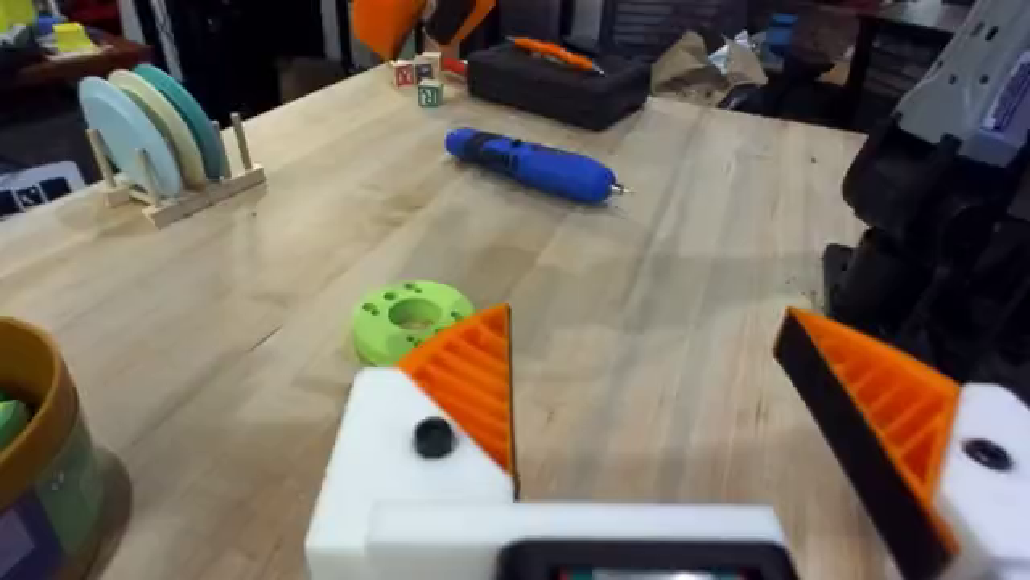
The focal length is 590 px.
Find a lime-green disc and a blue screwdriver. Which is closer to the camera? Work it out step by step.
Lime-green disc: pixel (409, 308), depth ≈ 43.4 cm
Blue screwdriver: pixel (564, 174), depth ≈ 60.1 cm
Depths: 43.4 < 60.1
Closer to the camera: lime-green disc
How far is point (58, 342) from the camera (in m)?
0.406
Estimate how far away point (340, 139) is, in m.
0.727
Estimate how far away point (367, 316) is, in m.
0.413
